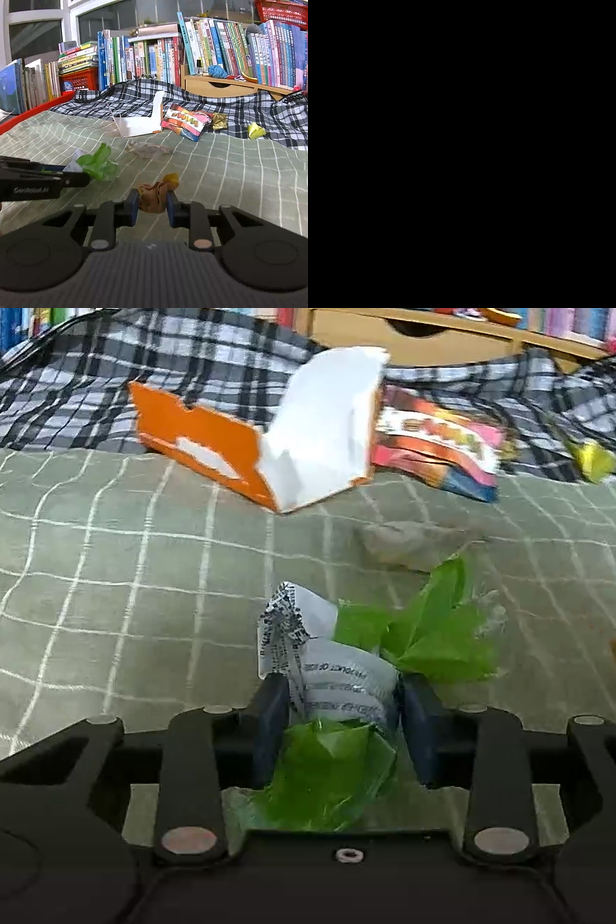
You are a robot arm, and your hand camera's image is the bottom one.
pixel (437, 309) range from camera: 520 millimetres
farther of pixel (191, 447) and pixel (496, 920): pixel (191, 447)
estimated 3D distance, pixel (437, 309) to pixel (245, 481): 403 millimetres
